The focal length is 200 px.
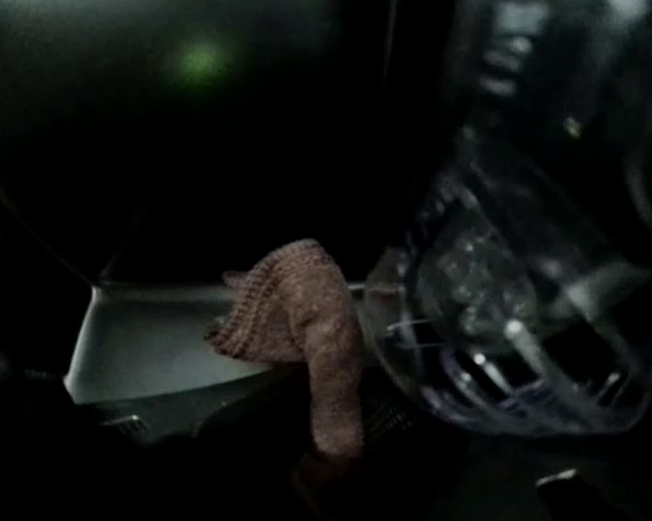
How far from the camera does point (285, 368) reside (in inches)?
4.12

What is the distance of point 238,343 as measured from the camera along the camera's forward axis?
10.5 centimetres

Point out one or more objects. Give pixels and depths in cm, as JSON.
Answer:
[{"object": "cloth", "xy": [313, 337], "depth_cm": 9.5}]

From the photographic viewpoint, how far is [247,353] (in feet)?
0.346

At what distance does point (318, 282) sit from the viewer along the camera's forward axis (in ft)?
0.338

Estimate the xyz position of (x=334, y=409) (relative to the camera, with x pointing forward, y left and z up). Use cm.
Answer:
(8.2, -0.4, -7.0)

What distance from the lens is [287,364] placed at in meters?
0.105

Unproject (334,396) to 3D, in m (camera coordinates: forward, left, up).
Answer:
(0.085, -0.004, -0.065)

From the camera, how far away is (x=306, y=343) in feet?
0.316

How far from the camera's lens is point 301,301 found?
10.0 centimetres

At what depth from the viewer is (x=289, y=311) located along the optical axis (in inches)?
4.00
